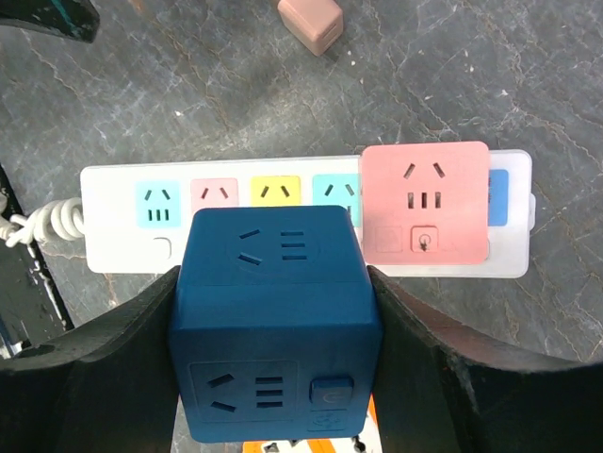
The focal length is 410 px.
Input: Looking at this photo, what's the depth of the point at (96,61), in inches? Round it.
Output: Approximately 12 inches
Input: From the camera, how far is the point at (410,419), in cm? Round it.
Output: Approximately 9 centimeters
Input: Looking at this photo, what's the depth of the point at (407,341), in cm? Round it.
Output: Approximately 9 centimeters
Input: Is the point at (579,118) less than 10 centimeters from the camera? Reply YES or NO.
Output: NO
